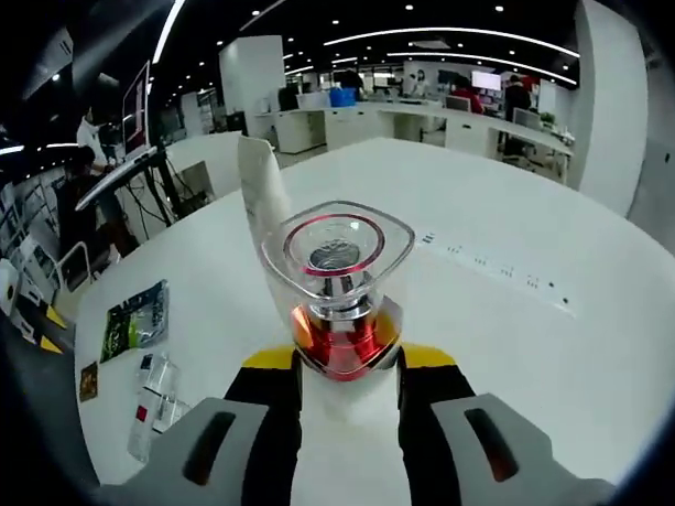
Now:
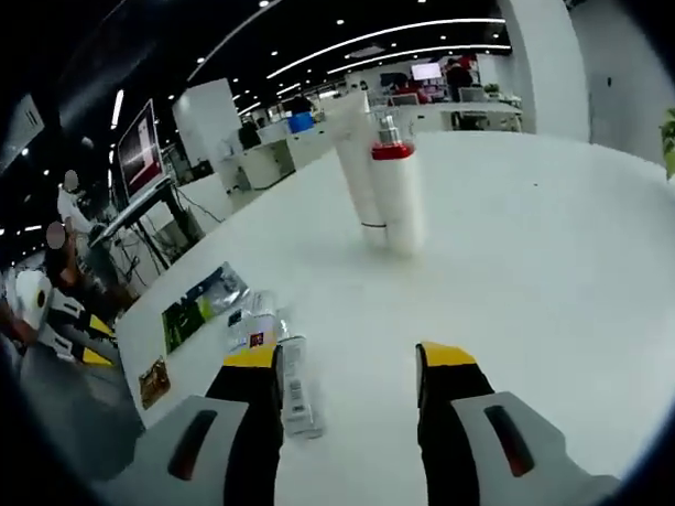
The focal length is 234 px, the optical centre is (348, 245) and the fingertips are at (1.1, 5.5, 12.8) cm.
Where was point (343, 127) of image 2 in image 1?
[247, 176]
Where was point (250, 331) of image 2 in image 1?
[141, 397]
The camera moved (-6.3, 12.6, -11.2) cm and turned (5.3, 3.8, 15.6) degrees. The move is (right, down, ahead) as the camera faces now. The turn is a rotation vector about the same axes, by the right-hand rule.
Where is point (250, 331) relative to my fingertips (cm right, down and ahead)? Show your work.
Match in image 1: (141, 397)
Lens distortion: too large to triangulate
Depth by eye ≈ 19.3 cm
Right of the camera ≈ -9.1 cm
Down from the camera ≈ 8.0 cm
Offset = (right, down, depth) - fingertips = (-9.1, 8.0, 19.3) - (1.1, 5.5, 12.8) = (-10.2, 2.5, 6.5) cm
Is that point where the fingertips would close? no
